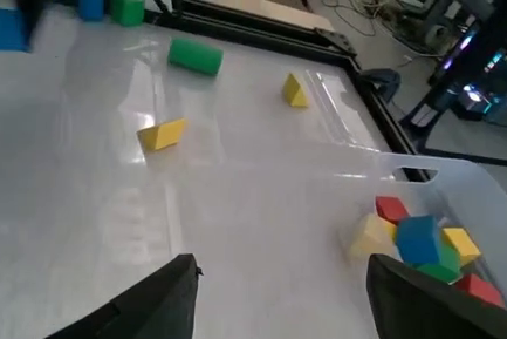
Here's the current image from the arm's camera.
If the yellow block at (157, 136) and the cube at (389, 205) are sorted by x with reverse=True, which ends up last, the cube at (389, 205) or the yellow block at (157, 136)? the yellow block
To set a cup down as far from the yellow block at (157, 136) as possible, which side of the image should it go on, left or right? right
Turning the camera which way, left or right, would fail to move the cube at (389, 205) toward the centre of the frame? left
